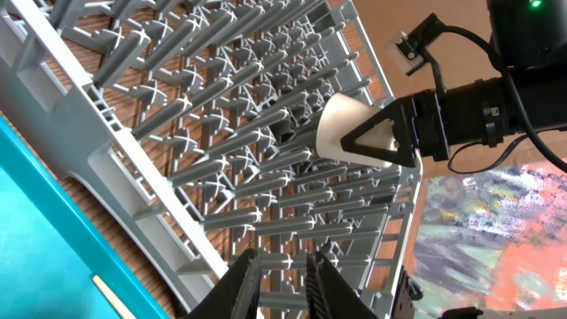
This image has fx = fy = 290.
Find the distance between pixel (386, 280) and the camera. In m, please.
0.378 m.
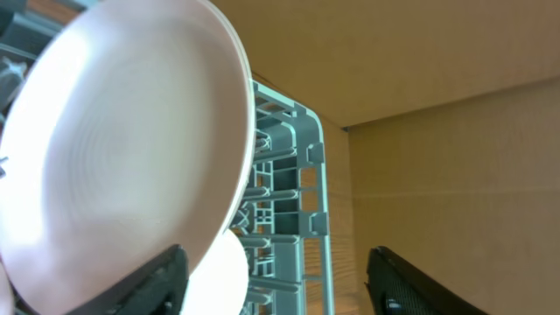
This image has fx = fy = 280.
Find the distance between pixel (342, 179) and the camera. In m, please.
0.644 m.
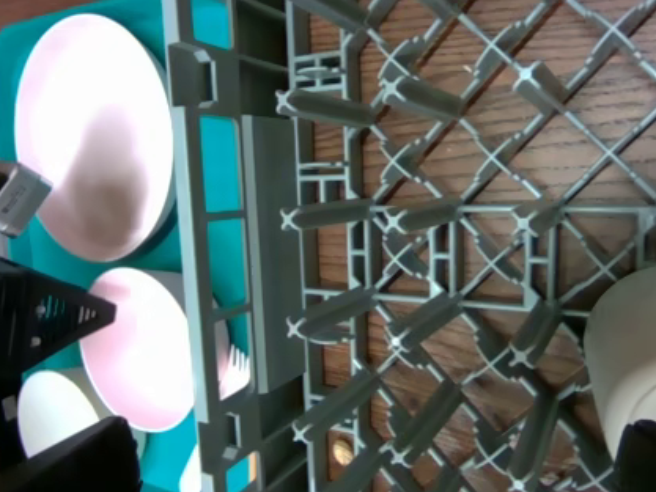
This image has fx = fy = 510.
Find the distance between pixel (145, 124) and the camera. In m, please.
0.399 m.
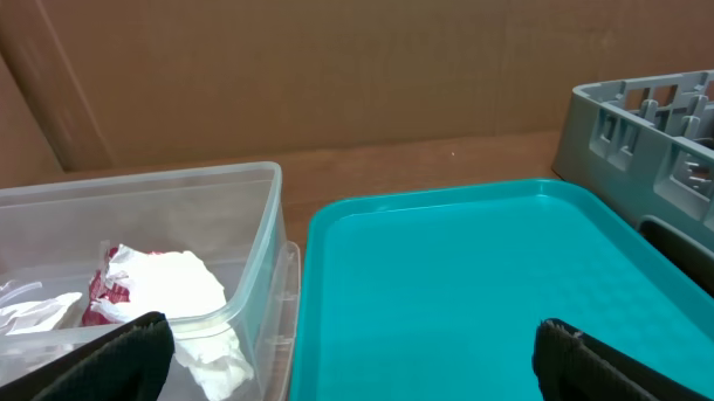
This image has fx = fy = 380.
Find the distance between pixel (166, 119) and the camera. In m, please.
0.606 m.
